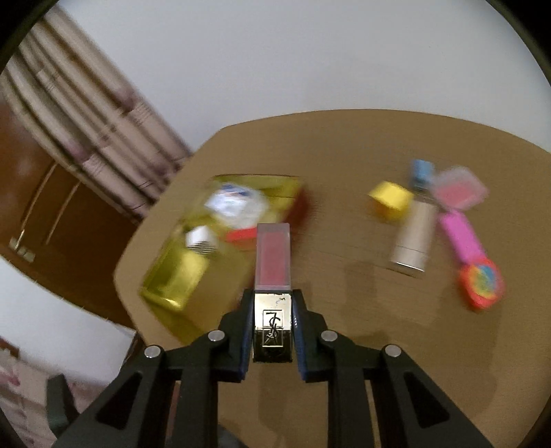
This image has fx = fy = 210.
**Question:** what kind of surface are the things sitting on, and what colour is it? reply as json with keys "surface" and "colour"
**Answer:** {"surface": "table", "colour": "brown"}

**Question:** Which object lies further away from the lens, the yellow cube at pixel (391,198) or the gold cap at pixel (273,327)?
**Answer:** The yellow cube.

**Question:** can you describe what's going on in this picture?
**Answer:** a black gripper is holding a slim tube with a shiny gold part over a brown tabletop. there's an open box with a yellow inside and a few things in it on the left, and a loose group of small colourful objects on the right. patterned fabric and a white wall can be seen behind the table.

**Question:** Depth reading at the surface at (107,206)? Roughly is fine. Don't use digits.
**Answer:** Eighty-two centimetres.

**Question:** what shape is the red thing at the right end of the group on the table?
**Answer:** round, like a disc

